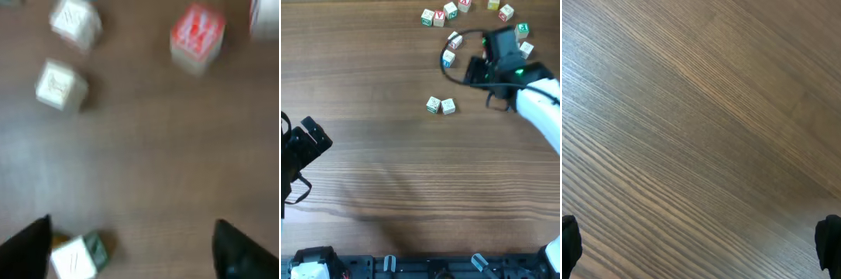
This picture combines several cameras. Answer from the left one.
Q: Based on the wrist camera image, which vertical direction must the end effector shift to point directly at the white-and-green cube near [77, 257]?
down

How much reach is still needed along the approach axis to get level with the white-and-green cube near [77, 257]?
65 millimeters

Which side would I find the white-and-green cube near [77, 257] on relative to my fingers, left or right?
left

